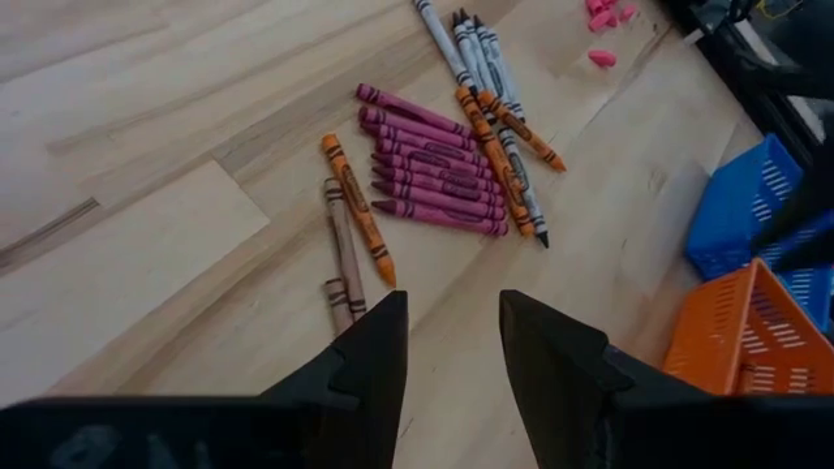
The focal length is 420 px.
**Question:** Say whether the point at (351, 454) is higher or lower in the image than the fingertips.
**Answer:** lower

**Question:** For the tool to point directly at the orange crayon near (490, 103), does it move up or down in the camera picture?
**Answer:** up

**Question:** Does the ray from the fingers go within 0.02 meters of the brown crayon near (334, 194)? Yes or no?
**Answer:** no

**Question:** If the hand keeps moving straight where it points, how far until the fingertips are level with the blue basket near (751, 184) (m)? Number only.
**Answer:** 0.258

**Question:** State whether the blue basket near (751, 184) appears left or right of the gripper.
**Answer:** right

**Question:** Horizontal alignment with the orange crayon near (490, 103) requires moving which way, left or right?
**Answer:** right

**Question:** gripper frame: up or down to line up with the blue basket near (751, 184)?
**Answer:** down

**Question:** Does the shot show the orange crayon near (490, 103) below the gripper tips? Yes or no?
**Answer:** no

